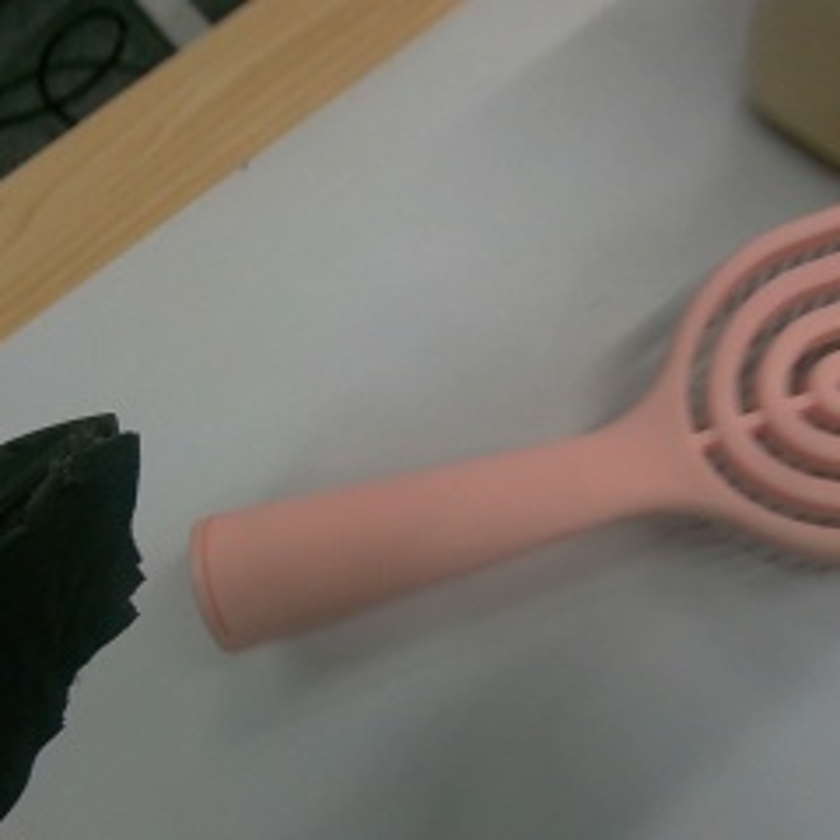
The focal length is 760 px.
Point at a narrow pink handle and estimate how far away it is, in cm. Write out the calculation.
Pixel: (306, 558)
Endpoints: (196, 591), (664, 457)
Size in the image = sqrt((664 - 196)^2 + (591 - 457)^2) = 487 px
Real size ≈ 10.1 cm
Depth = focal length * real size / size in the image = 760 * 10.1 / 487 = 15.8 cm
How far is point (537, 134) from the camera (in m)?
0.230
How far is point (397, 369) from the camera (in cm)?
20.8
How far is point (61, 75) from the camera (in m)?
1.307
